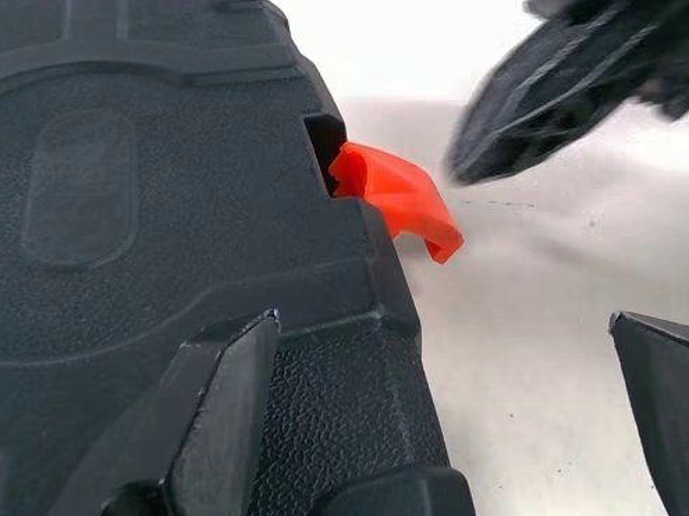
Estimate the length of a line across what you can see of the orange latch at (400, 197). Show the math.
Physical size ≈ 4.7 cm
Edges: (339, 153), (462, 243)
Size in pixels = √((462 - 339)² + (243 - 153)²) = 152 px
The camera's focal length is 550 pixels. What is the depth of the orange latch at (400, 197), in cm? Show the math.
Depth = focal length × physical size / size in pixels = 550 × 4.7 / 152 = 17.0 cm
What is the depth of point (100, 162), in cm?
13.8
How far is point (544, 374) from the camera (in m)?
0.168
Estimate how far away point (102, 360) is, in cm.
10.3
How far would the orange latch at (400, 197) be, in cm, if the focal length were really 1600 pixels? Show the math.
Depth = focal length × physical size / size in pixels = 1600 × 4.7 / 152 = 49.5 cm
